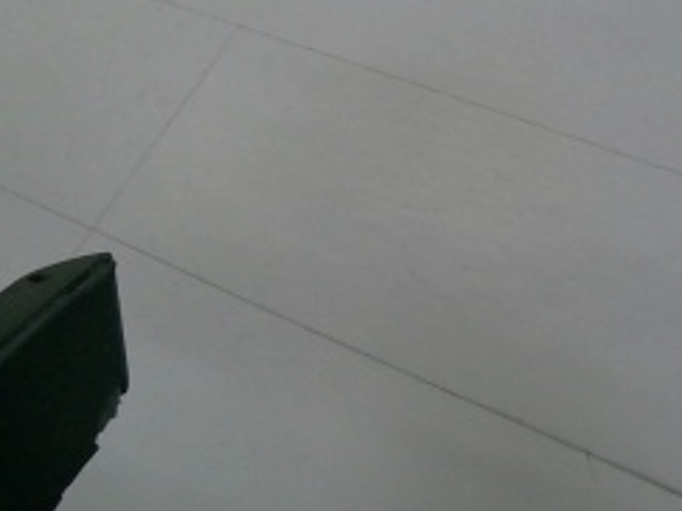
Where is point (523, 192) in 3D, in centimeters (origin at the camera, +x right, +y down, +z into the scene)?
(5.8, -2.0, 18.9)

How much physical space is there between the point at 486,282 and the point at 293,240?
0.196 feet

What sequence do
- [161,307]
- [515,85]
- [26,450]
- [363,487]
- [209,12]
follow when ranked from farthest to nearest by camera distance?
1. [209,12]
2. [515,85]
3. [161,307]
4. [363,487]
5. [26,450]

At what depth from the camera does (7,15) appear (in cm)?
24.0

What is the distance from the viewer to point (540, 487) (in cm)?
15.3

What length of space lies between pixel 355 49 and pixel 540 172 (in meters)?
0.081

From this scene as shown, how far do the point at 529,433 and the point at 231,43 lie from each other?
167mm

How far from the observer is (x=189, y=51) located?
0.225m

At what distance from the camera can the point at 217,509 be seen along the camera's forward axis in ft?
0.519

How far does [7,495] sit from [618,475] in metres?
0.140

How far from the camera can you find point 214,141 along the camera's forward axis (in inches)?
8.16

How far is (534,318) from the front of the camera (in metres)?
0.172

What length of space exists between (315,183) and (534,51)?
0.304 ft

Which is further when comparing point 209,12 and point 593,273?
point 209,12

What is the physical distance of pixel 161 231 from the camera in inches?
7.65

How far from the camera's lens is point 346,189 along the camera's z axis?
0.641 feet

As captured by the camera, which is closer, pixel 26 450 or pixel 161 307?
pixel 26 450

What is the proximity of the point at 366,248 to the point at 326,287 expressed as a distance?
0.017 m

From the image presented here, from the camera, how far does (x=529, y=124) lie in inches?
7.87

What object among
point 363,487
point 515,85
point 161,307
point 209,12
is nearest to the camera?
point 363,487

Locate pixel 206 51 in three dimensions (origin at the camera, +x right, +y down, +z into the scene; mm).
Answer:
(-49, -75, 224)

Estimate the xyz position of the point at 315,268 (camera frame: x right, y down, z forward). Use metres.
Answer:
(-0.007, 0.004, 0.185)

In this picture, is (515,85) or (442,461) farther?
(515,85)
